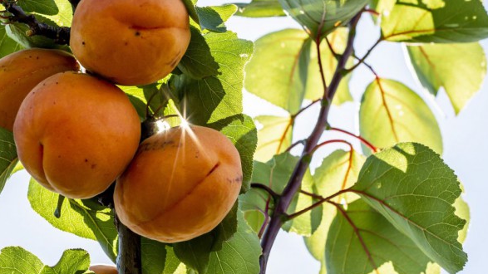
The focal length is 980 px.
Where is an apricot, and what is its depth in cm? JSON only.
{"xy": [76, 134], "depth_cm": 34.5}
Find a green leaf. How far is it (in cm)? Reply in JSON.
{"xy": [416, 199], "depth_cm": 46.5}
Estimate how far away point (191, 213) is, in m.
0.351
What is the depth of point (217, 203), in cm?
35.3
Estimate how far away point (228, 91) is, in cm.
39.9
